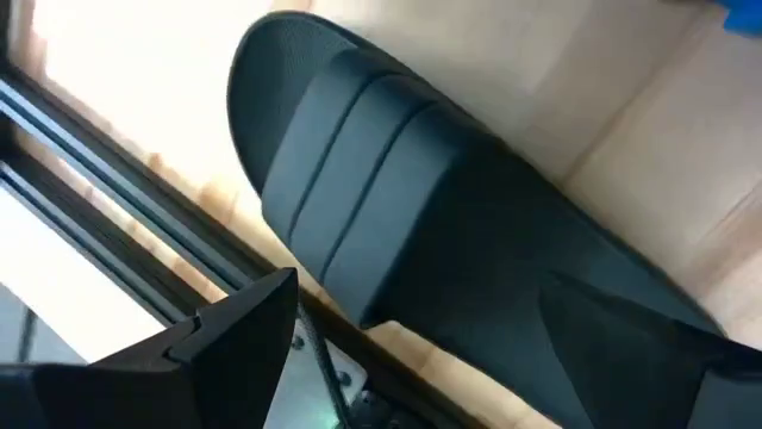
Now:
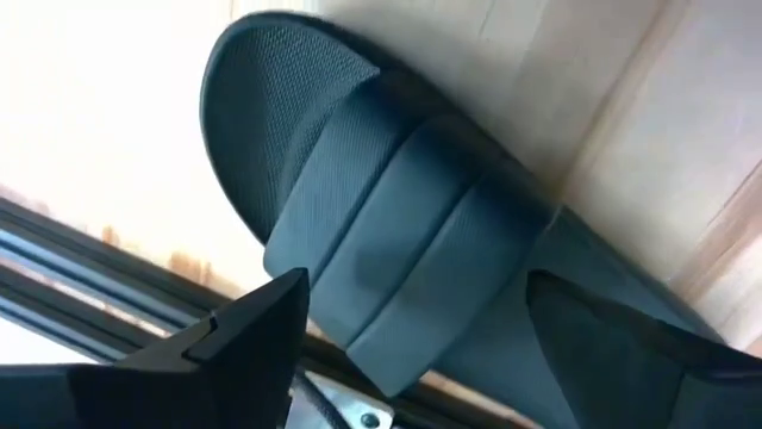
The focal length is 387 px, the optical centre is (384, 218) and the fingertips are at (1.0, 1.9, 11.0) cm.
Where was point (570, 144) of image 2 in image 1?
[577, 153]
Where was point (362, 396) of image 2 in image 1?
[340, 352]
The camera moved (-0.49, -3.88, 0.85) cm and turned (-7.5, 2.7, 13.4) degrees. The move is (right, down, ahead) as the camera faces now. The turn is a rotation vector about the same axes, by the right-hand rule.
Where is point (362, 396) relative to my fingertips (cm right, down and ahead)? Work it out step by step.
Same point in image 1: (340, 352)
Lens distortion: small
Corrected for the turn = (340, 352) rotated by (7.5, -2.7, -13.4) degrees = (349, 307)
Parallax in y = 307 - 396 = -89 px
Pixels from centre = 307 - 218 = 89 px
Depth = (focal length · move down - pixels from centre · move ahead) / parallax = (387 · (-3.88) - 89 · 0.85) / (-89) = (-1501.56 - 75.65) / (-89) = -1577.21 / (-89) = 17.7 cm
Right of the camera = (x - centre x) · depth / focal length = (362 - 384) · 17.7 / 387 = -1.0 cm
Down from the camera = (y - centre y) · depth / focal length = (396 - 218) · 17.7 / 387 = 8.1 cm
Offset = (right, down, depth) - fingertips = (-1.0, 8.1, 17.7) - (1.0, 1.9, 11.0) = (-2.0, 6.2, 6.7) cm
Would closing now pinch that exact spot? no
